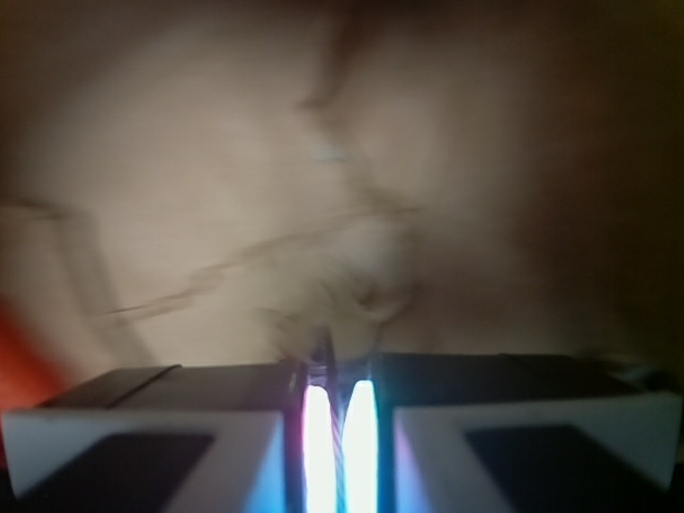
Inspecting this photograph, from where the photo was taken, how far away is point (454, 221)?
132mm

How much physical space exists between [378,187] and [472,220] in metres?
0.036

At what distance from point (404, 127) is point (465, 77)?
0.086 feet

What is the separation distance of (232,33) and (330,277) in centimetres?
9.2

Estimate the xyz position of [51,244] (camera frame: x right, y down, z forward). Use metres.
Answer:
(-0.114, -0.005, 0.134)

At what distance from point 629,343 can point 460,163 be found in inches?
3.73

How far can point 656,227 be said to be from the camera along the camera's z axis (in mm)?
130

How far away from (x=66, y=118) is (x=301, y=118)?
0.289 feet

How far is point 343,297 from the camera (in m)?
0.135

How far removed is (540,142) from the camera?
0.127m

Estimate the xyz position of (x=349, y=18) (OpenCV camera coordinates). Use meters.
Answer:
(0.003, -0.080, 0.120)

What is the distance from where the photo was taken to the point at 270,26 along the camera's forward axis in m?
0.121

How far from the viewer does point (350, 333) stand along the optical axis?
135mm

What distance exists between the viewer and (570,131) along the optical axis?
127 millimetres

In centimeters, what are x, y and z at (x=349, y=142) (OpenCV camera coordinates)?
(0.3, -4.0, 12.9)

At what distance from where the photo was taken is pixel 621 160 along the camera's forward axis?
0.128 m

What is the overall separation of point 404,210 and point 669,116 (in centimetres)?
10.5

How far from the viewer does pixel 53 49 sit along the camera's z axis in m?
0.123
